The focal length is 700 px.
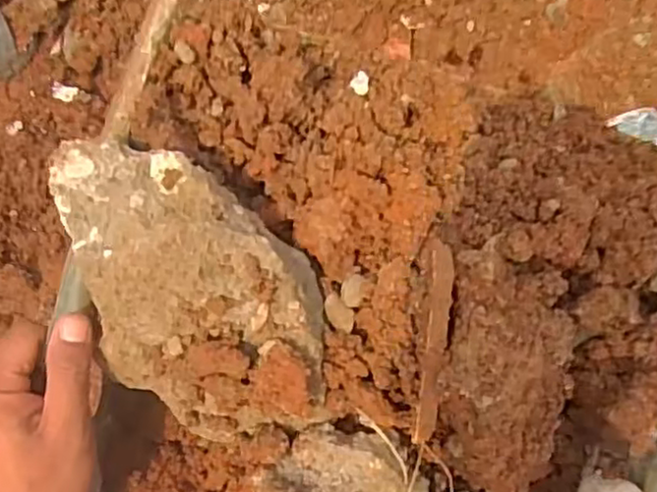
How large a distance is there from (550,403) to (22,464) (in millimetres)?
259

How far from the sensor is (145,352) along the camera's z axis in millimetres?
336

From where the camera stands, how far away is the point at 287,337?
334 mm

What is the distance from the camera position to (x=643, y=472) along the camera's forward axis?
0.383m

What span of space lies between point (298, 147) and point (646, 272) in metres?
0.186

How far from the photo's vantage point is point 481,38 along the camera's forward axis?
1.158 m

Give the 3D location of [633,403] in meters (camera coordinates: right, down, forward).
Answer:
(0.157, 0.082, 0.363)

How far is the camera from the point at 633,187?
1.246ft

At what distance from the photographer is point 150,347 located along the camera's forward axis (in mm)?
335

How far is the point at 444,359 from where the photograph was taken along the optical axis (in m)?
0.325

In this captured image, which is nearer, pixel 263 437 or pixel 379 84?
pixel 263 437

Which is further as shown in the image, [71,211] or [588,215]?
[588,215]

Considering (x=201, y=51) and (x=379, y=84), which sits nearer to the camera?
(x=201, y=51)

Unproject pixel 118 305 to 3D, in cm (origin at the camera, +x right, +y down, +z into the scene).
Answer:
(-10.1, 2.9, 32.8)

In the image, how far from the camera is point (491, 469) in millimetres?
337

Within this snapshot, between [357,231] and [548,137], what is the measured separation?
0.408 feet

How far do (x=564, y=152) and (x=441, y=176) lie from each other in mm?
73

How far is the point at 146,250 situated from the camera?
31.6 centimetres

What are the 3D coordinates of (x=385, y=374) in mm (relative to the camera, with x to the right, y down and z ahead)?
(28, 65, 347)

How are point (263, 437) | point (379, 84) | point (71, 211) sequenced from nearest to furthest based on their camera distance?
1. point (71, 211)
2. point (263, 437)
3. point (379, 84)

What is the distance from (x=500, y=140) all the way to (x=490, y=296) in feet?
0.322

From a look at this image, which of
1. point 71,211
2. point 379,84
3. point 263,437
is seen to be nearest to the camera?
point 71,211

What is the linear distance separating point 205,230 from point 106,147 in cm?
5.9
